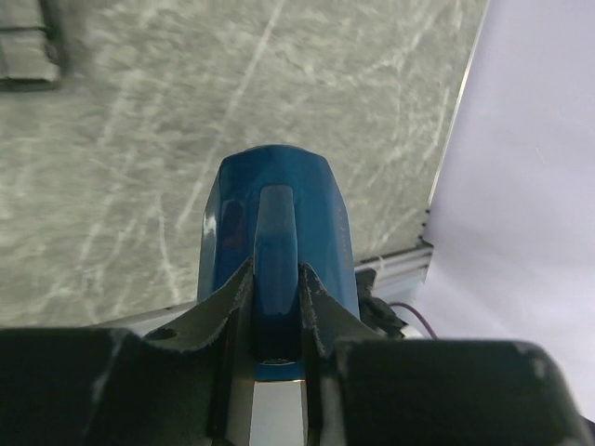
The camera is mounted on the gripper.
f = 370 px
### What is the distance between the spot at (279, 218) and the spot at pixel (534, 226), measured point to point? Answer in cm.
64.7 cm.

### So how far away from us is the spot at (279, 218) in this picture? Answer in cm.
14.5 cm.

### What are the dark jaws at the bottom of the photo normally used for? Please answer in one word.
Gripping

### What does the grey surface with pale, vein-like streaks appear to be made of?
Marble or a marble-patterned material

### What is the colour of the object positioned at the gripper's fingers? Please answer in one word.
Blue

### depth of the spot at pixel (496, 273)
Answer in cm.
69.3 cm.

